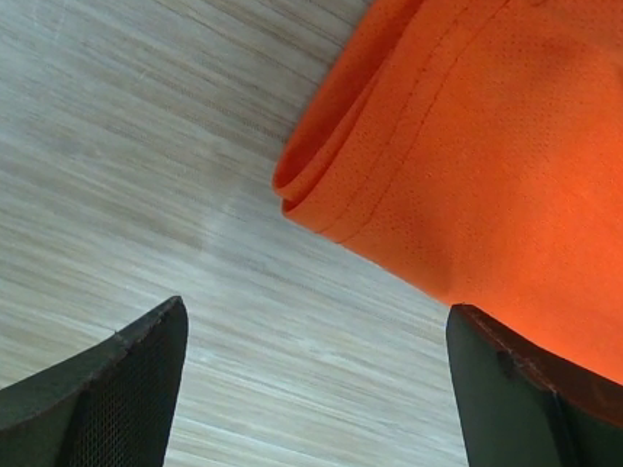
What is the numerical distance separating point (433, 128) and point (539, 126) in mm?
29

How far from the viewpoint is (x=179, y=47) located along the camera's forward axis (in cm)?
13.7

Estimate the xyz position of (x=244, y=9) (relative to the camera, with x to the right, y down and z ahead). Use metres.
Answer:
(-0.015, -0.052, 0.133)

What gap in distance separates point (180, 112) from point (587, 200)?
0.116 metres

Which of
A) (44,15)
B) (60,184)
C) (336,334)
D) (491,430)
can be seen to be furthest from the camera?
(336,334)

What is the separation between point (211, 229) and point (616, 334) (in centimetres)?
13.8

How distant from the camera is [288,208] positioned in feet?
0.504

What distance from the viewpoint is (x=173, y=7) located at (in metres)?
0.132

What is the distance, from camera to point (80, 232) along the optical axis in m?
0.161

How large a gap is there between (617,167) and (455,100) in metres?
0.053

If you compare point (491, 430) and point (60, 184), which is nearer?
point (491, 430)

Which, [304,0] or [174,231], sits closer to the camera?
[304,0]

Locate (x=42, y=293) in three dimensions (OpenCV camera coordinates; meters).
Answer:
(-0.080, 0.018, 0.171)

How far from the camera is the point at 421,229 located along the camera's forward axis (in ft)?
0.532

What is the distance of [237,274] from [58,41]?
0.077 m

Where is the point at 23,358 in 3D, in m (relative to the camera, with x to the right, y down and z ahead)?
(-0.092, 0.040, 0.184)

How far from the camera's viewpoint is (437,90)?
0.467ft

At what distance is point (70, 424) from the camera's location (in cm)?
8.0

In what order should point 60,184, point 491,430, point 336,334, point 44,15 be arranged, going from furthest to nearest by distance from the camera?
1. point 336,334
2. point 60,184
3. point 44,15
4. point 491,430

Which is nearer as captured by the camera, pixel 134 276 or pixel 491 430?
pixel 491 430

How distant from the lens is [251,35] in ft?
0.446

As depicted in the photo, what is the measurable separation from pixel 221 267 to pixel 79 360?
6.9 cm

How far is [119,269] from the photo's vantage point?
0.168 m
